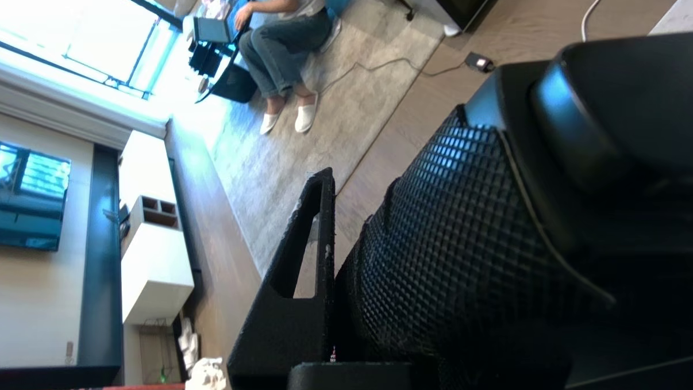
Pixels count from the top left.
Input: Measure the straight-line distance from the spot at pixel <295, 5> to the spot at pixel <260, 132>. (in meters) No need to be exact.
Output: 0.90 m
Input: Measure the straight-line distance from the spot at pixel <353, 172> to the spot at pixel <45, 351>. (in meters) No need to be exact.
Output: 1.96 m
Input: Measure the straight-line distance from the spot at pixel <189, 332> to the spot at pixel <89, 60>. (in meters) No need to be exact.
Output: 3.27 m
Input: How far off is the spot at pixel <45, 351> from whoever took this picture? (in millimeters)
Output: 1995 mm
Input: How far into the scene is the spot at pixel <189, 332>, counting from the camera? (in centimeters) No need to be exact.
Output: 253 cm
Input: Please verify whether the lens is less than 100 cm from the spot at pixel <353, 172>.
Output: no
